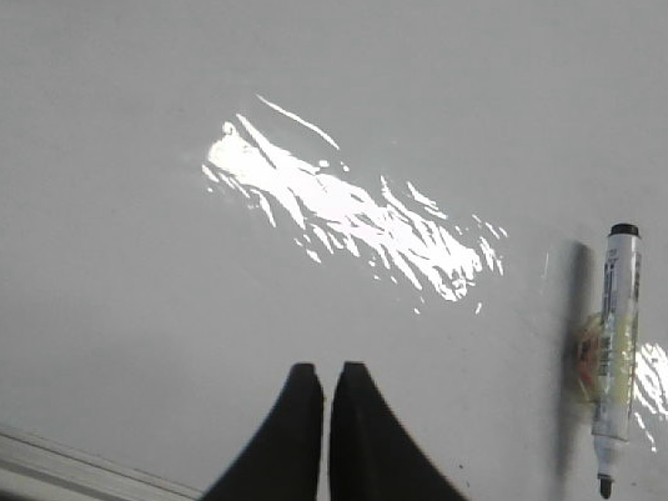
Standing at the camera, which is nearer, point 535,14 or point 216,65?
point 216,65

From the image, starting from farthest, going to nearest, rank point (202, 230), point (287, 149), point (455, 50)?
point (455, 50) → point (287, 149) → point (202, 230)

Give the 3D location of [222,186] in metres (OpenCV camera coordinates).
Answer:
(-0.044, -0.025, 0.240)

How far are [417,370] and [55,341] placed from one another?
142 millimetres

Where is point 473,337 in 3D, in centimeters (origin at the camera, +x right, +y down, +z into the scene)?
(6.4, 4.0, 28.2)

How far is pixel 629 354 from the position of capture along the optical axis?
0.29 metres

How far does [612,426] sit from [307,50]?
0.21m

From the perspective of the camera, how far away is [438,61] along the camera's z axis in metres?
0.30

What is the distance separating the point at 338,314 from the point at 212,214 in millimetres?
65

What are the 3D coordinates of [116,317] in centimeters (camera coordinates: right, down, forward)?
(-7.5, 2.3, 21.3)

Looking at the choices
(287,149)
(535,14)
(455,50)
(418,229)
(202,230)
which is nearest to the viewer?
(202,230)

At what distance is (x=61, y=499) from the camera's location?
0.19m

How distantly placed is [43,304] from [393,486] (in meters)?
0.16

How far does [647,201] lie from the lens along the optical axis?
14.08 inches

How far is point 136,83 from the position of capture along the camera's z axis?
0.23 meters

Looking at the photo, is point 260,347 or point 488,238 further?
point 488,238

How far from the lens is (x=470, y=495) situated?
0.27 meters

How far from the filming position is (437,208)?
0.29 meters

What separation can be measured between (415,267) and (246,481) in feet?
0.68

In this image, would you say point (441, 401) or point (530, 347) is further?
point (530, 347)

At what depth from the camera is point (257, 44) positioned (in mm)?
260

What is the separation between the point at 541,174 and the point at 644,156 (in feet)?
0.29

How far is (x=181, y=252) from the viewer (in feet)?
0.75
